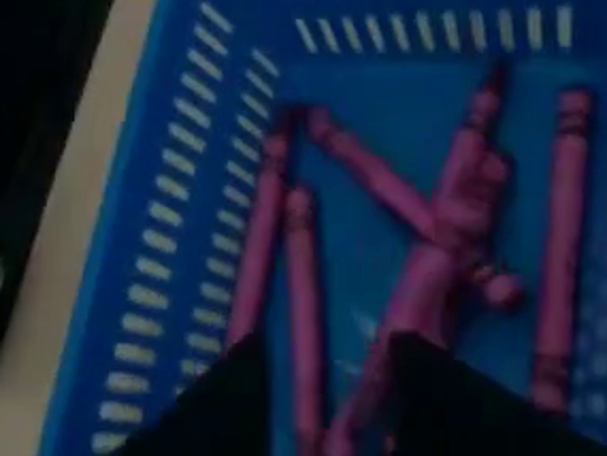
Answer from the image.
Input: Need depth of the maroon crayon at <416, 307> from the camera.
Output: The depth is 16.9 centimeters.
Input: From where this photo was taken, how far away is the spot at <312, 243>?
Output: Roughly 19.2 centimeters from the viewpoint.
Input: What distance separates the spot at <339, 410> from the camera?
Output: Around 17.7 centimeters.
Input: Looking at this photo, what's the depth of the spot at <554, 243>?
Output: The depth is 16.7 centimeters.
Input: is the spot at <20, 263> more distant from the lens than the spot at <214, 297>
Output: Yes
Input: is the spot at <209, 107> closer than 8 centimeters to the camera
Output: No
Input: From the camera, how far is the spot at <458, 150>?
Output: Maybe 18.1 centimeters.
